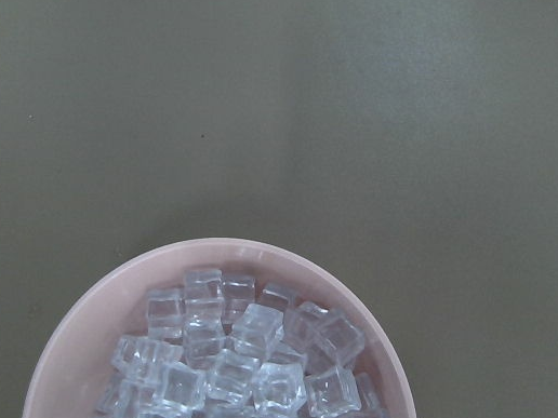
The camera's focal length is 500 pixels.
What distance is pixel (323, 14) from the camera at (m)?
0.389
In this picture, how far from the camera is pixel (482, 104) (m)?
0.353
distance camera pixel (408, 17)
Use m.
0.377
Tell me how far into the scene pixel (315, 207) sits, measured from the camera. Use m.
0.358
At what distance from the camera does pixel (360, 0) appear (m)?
0.387
